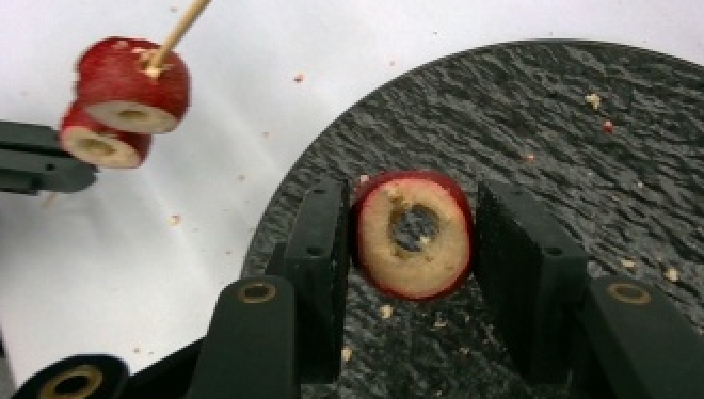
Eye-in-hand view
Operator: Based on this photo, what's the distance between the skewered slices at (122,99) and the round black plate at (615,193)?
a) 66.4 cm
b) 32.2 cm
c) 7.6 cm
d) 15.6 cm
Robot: d) 15.6 cm
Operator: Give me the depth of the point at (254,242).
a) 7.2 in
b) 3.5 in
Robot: a) 7.2 in
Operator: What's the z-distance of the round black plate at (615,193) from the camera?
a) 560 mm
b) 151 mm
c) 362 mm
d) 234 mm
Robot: b) 151 mm
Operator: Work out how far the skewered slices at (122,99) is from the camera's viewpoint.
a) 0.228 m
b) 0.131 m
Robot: b) 0.131 m
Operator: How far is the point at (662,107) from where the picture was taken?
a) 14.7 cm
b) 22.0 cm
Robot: a) 14.7 cm
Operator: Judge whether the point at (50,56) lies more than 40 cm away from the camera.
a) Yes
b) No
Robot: b) No
